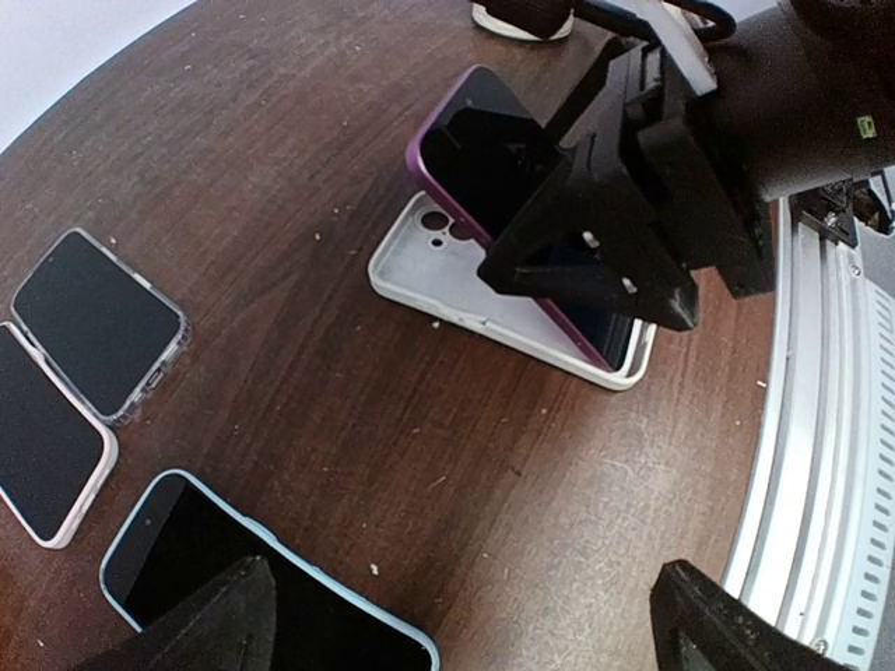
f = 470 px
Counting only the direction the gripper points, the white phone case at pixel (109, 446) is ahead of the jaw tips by 9 centimeters.
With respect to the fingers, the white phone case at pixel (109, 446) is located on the left.
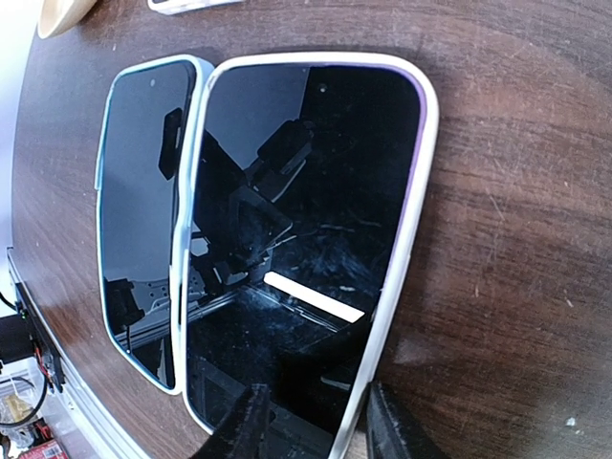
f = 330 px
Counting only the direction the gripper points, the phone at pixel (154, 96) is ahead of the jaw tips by 7 centimeters.
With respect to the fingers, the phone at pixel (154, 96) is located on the left.
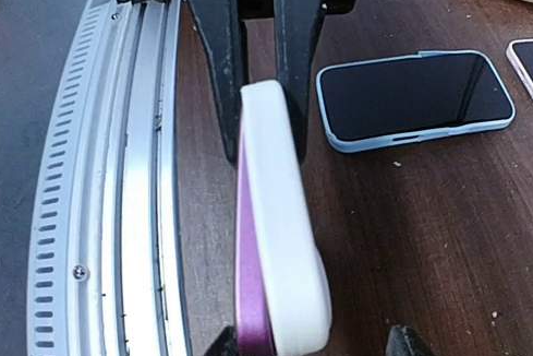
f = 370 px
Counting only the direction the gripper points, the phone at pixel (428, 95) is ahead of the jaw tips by 20 centimeters.
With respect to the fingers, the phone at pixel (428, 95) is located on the right.
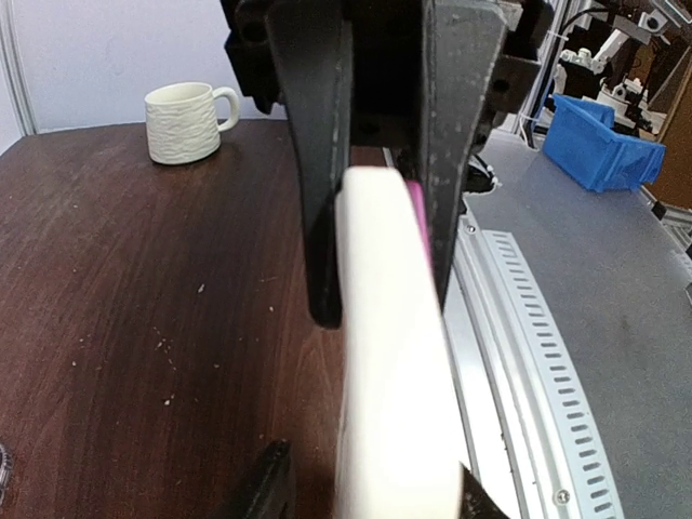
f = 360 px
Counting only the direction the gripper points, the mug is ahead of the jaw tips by 36 centimeters.
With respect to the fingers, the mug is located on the left.
